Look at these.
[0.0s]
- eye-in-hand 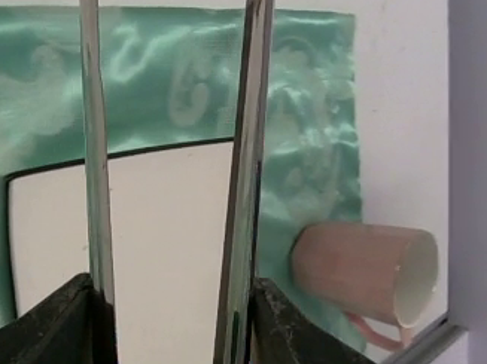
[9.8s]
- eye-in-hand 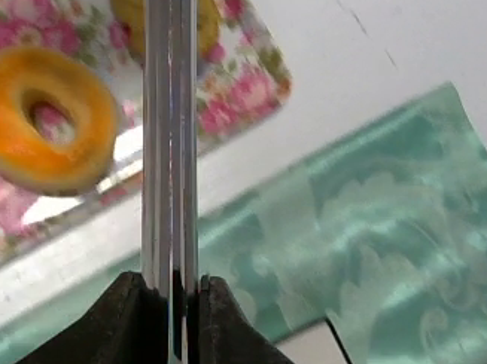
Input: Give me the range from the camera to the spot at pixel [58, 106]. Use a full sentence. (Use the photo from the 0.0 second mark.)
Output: The camera depth at the spot at pixel [58, 106] is 346mm.
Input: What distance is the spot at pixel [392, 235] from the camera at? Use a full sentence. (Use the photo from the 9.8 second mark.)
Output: The spot at pixel [392, 235] lies at roughly 419mm from the camera.
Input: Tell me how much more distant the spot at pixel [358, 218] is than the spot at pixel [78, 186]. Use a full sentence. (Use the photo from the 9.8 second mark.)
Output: With the spot at pixel [78, 186] set to zero depth, the spot at pixel [358, 218] sits at 63mm.
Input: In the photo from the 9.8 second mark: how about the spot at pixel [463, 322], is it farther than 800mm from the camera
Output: No.
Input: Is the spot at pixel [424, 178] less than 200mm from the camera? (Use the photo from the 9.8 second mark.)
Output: No.
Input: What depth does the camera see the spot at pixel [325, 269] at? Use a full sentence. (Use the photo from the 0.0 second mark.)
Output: From where the picture was taken, the spot at pixel [325, 269] is about 512mm away.
